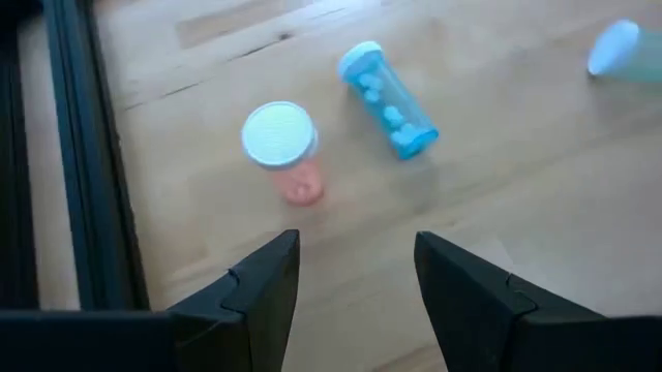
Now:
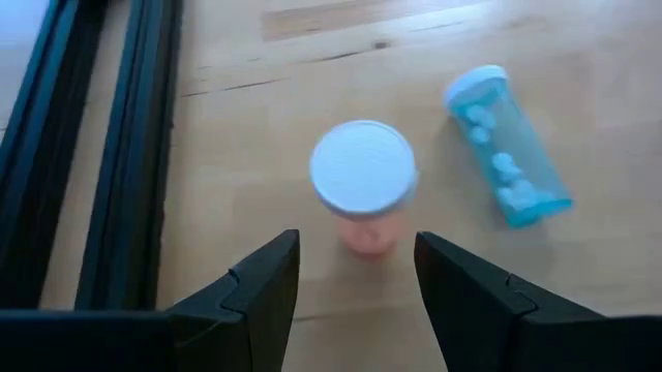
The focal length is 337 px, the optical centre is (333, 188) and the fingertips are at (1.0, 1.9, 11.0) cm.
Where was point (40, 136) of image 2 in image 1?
out of view
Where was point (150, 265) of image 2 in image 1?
[132, 254]
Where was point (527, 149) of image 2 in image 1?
[405, 100]
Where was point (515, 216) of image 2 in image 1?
[404, 151]
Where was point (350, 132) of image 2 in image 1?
[264, 113]
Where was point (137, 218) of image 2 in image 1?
[111, 218]
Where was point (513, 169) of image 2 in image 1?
[399, 117]
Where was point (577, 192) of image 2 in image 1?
[447, 125]
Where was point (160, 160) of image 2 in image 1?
[117, 169]
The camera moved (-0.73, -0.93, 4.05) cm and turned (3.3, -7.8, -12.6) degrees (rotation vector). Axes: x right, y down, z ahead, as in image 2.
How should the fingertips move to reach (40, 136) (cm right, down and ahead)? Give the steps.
Match in image 1: out of view, so can't triangulate
Estimated depth: about 16.5 cm
Right of the camera: about -14.6 cm
Down from the camera: about -2.6 cm
Offset = (right, down, depth) - fingertips = (-14.6, -2.6, 16.5) - (1.0, 1.9, 11.0) = (-15.6, -4.5, 5.5) cm
Is that point where the fingertips would close? no
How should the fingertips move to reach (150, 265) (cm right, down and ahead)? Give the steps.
Match in image 1: (132, 254)
Lens distortion: small
With the camera's turn undone = (132, 254) rotated by (-3.3, 7.8, 12.6) degrees = (177, 231)
Shift in y = 231 - 265 = -34 px
Pixels from centre = 231 - 188 = 43 px
Depth = (focal length * move down - pixels from centre * move ahead) / shift = (337 * (-0.93) - 43 * 4.05) / (-34) = (-313.41 - 174.15) / (-34) = -487.56 / (-34) = 14.3 cm
Right of the camera = (x - centre x) * depth / focal length = (150 - 333) * 14.3 / 337 = -7.8 cm
Down from the camera = (y - centre y) * depth / focal length = (265 - 188) * 14.3 / 337 = 3.3 cm
Offset = (right, down, depth) - fingertips = (-7.8, 3.3, 14.3) - (1.0, 1.9, 11.0) = (-8.8, 1.4, 3.3) cm
Is that point where the fingertips would close? no
